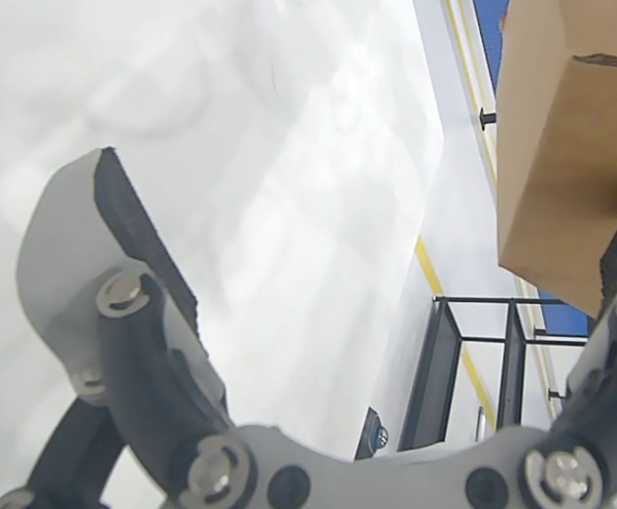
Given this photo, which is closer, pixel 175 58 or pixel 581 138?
pixel 581 138

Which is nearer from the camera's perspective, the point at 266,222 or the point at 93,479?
the point at 93,479

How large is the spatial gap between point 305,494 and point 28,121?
178mm

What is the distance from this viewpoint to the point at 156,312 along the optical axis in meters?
0.081

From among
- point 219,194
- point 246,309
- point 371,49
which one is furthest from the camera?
point 371,49

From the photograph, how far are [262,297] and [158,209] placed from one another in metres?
0.099

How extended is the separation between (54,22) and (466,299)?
2.408 metres

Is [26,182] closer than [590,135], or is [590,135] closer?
[590,135]

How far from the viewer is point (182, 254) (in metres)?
0.254

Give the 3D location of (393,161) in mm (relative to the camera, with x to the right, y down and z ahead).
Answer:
(91, -100, 501)

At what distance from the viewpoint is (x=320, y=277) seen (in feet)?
1.226

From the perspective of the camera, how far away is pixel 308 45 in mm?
345

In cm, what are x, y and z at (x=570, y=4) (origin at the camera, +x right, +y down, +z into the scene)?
(6.1, -5.8, 9.2)

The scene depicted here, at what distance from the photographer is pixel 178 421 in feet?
0.233

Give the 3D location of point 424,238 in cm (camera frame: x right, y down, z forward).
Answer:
(57.3, -7.3, 231.4)

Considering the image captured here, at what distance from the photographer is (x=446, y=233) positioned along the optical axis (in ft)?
8.559

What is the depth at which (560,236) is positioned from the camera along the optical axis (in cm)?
12.7

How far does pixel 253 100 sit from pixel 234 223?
3.11 inches

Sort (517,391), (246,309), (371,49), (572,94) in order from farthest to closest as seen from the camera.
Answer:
1. (517,391)
2. (371,49)
3. (246,309)
4. (572,94)

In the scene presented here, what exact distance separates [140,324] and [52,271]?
0.020 meters

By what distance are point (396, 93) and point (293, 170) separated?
23.6cm

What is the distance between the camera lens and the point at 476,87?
3.104m

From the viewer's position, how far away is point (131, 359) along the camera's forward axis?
7.5cm
